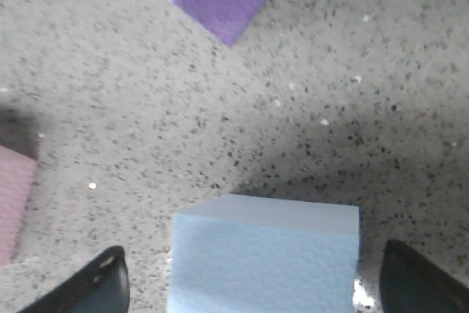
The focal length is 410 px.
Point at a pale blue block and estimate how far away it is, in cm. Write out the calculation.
Pixel: (263, 267)
Endpoints: (170, 281), (352, 294)
Size in the image = sqrt((352 - 170)**2 + (294 - 281)**2) = 182 px
True size ~ 5.8 cm
Depth = focal length * true size / size in the image = 410 * 5.8 / 182 = 13.1 cm
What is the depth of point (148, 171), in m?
0.201
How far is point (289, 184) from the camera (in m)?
0.186
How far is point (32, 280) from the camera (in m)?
0.219
